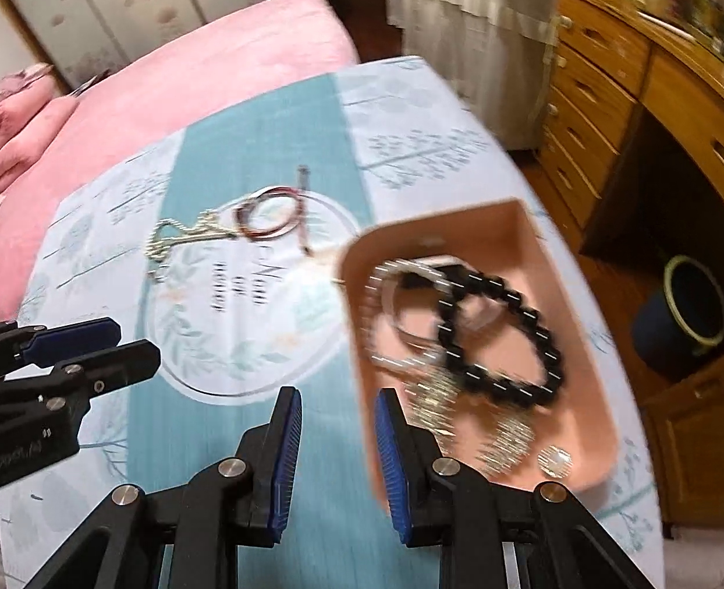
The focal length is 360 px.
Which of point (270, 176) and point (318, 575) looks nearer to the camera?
point (318, 575)

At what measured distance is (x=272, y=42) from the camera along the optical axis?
91.2cm

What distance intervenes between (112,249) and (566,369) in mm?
465

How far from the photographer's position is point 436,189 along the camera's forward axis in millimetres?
299

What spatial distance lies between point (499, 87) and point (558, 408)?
1.093 metres

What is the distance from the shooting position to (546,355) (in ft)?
0.647

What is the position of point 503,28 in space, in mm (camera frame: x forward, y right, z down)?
(772, 427, -778)

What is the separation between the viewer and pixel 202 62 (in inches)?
38.94

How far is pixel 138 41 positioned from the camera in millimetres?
1803

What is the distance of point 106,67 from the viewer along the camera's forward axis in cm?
186.5

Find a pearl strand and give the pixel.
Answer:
(379, 320)

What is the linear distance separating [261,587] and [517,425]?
18.8 cm

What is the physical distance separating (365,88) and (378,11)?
2853mm

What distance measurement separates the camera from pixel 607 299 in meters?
0.890

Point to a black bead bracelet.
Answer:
(501, 335)

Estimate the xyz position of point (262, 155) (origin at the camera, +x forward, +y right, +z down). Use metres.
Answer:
(0.370, -0.109, -0.157)

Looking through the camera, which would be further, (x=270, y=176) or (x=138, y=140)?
(x=138, y=140)

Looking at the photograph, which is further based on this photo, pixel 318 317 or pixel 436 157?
pixel 436 157

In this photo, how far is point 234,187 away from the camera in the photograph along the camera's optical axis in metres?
0.350

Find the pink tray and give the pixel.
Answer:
[571, 345]
